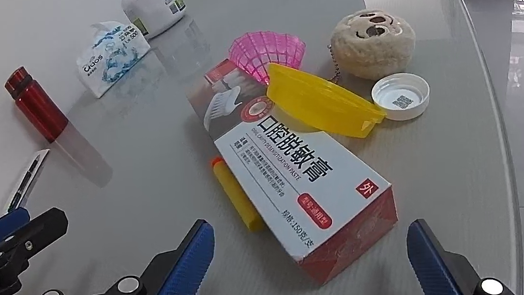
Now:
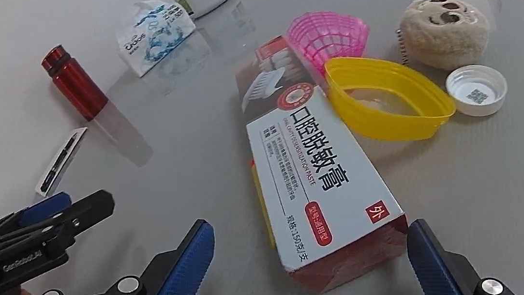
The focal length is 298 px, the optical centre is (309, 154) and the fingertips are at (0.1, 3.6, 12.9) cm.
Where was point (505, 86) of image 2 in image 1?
[428, 91]
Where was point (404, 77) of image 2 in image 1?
[333, 88]
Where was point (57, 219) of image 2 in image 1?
[10, 242]
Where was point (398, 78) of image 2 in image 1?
[328, 89]
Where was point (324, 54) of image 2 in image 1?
[262, 71]
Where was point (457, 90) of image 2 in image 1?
[383, 97]
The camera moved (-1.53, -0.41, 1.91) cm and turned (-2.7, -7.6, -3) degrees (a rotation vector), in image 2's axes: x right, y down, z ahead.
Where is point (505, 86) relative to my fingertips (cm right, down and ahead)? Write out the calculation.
Same point in image 1: (428, 91)
Lens distortion: too large to triangulate
Estimated depth: about 15.3 cm
Right of the camera: about 12.2 cm
Down from the camera: about -4.2 cm
Offset = (right, down, depth) - fingertips = (12.2, -4.2, 15.3) - (0.1, 3.6, 12.9) = (12.1, -7.8, 2.4) cm
Between the fingers? no
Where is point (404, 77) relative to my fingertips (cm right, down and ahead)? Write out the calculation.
Same point in image 1: (333, 88)
Lens distortion: too large to triangulate
Estimated depth: about 18.3 cm
Right of the camera: about 6.2 cm
Down from the camera: about -5.1 cm
Offset = (right, down, depth) - fingertips = (6.2, -5.1, 18.3) - (0.1, 3.6, 12.9) = (6.1, -8.7, 5.4) cm
Between the fingers? no
